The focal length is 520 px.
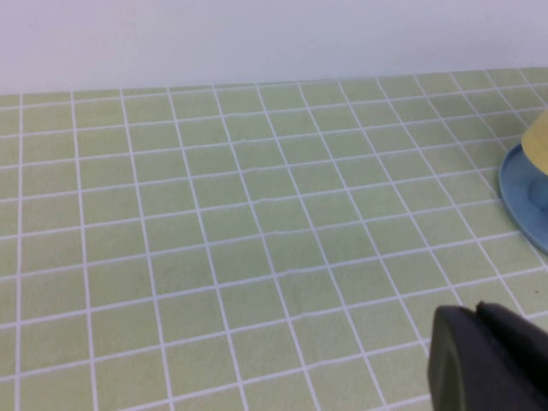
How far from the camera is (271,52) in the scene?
0.579 metres

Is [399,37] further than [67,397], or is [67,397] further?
[399,37]

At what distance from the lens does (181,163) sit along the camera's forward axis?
519 millimetres

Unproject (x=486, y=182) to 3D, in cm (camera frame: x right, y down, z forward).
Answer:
(23.1, -3.2, 55.4)

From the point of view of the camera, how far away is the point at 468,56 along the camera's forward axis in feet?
2.137

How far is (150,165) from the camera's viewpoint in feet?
1.678

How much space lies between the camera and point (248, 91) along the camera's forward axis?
23.83 inches

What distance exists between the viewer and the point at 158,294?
421 millimetres

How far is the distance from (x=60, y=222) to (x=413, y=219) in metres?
0.326

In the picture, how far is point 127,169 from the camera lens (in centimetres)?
50.5

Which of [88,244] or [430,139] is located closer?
[88,244]

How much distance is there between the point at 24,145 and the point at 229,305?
0.863 ft

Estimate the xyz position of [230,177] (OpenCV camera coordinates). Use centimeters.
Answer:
(-3.8, -3.5, 51.4)

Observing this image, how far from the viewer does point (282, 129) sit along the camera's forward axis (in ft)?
1.869

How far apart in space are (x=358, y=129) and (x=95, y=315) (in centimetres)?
34.4

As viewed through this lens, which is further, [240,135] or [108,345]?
[240,135]

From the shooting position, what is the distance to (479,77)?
677 mm

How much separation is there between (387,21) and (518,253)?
11.15 inches

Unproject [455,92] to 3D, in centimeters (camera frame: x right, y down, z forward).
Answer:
(23.3, -15.1, 65.1)

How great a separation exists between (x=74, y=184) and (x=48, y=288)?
0.370ft

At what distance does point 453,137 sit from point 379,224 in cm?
17.3
